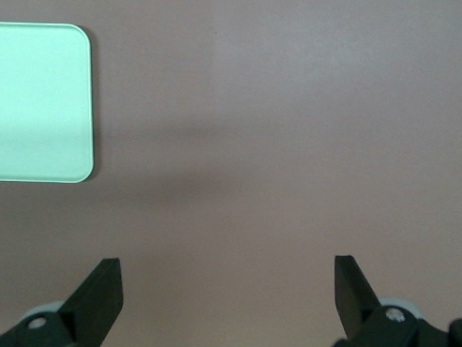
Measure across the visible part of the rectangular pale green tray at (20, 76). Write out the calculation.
Physical size ≈ 26.6 cm
Edges: (22, 23), (22, 180)
Size in pixels = 180 - 23 = 157 px
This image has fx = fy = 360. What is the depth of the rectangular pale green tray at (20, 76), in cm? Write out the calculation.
Depth = focal length · physical size / size in pixels = 360 · 26.6 / 157 = 61.0 cm
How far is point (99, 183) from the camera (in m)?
0.631
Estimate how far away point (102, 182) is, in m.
0.631
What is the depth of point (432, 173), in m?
0.625
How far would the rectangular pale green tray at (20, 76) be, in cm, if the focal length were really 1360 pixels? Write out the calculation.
Depth = focal length · physical size / size in pixels = 1360 · 26.6 / 157 = 230.4 cm
